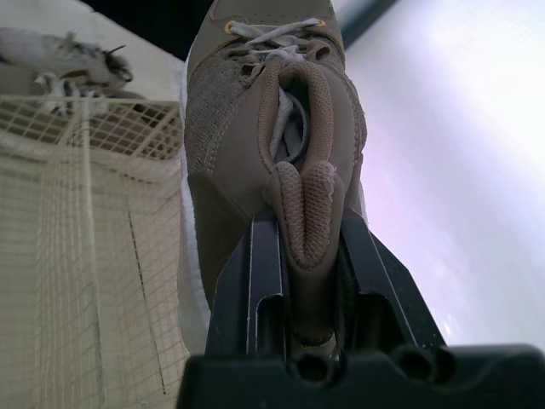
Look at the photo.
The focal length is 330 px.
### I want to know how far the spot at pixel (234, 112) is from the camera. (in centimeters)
11.1 cm

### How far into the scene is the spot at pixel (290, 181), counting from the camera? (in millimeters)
77 mm

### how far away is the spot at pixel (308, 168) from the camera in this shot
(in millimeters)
80 mm

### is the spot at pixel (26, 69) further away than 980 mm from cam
No

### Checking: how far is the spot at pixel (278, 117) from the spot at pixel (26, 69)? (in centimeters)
46.0 cm

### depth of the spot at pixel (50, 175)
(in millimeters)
385 mm

